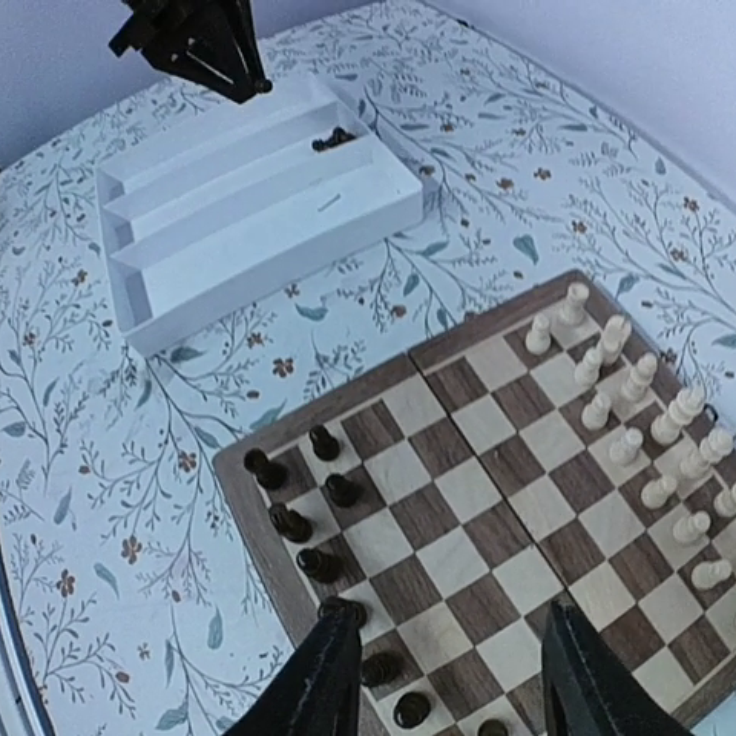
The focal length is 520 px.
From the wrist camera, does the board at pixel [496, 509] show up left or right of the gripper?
It's right for the board.

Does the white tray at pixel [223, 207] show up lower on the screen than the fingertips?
No.

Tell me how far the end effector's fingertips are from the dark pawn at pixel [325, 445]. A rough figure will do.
That's about 21 centimeters.

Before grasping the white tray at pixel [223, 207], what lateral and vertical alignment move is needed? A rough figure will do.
Correction is 19 centimeters to the left and 3 centimeters up.

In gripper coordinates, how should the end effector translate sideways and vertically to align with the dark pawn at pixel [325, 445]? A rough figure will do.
Aligning the claw with the dark pawn at pixel [325, 445] in the gripper's own frame takes 7 centimeters to the left and 8 centimeters down.

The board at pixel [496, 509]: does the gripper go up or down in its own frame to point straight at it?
For pointing at the board at pixel [496, 509], the required vertical shift in the end effector's frame is down.

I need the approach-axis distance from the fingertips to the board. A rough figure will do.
About 16 centimeters.

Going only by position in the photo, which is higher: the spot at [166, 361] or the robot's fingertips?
In the photo, the spot at [166, 361] appears higher than the robot's fingertips.

